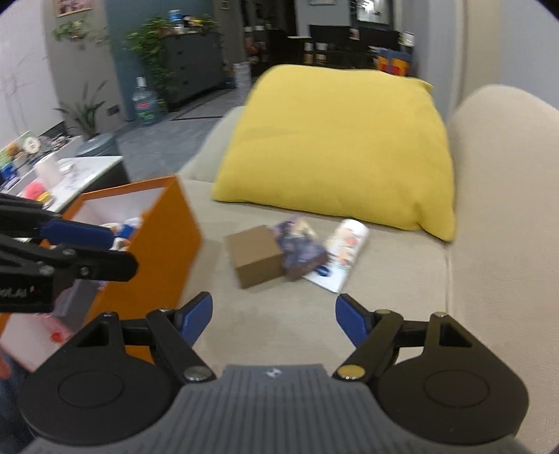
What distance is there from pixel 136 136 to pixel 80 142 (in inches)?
24.15

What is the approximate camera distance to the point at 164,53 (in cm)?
204.3

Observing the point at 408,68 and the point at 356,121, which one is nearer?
the point at 356,121

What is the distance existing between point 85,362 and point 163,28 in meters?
3.13

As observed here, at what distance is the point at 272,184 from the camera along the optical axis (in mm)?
416

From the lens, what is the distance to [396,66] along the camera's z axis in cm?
150.0

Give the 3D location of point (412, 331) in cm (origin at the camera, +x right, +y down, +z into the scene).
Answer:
(4.6, 3.4, 7.7)

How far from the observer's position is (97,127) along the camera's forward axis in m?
1.92

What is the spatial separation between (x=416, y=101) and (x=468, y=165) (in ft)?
0.45

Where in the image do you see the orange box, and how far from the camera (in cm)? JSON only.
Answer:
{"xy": [157, 251], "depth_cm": 27.1}

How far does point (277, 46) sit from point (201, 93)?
1.70 meters

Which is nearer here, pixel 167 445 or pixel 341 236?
pixel 167 445

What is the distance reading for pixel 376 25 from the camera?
2.70 meters

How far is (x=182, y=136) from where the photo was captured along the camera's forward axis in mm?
1901

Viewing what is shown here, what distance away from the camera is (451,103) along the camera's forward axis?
1200 millimetres

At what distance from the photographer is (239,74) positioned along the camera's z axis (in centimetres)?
297.3

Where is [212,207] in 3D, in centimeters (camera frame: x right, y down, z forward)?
(-12.0, -5.1, 46.0)

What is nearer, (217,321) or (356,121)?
(217,321)
